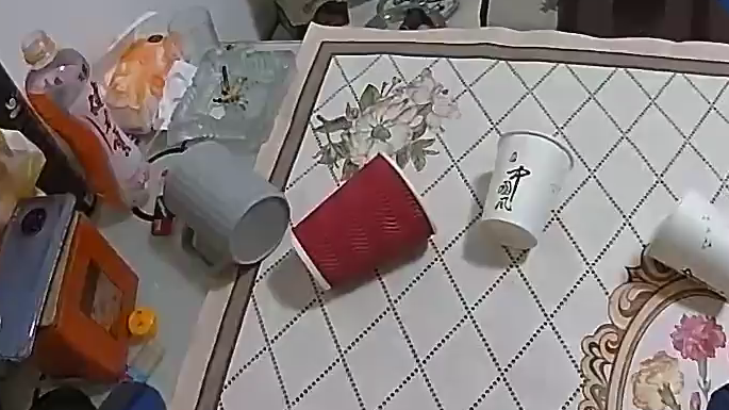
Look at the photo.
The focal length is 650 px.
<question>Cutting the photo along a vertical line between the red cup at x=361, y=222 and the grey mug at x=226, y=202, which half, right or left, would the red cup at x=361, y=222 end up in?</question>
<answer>Right.</answer>
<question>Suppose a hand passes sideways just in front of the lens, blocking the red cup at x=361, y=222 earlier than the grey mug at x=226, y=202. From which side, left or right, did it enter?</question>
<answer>Right.</answer>
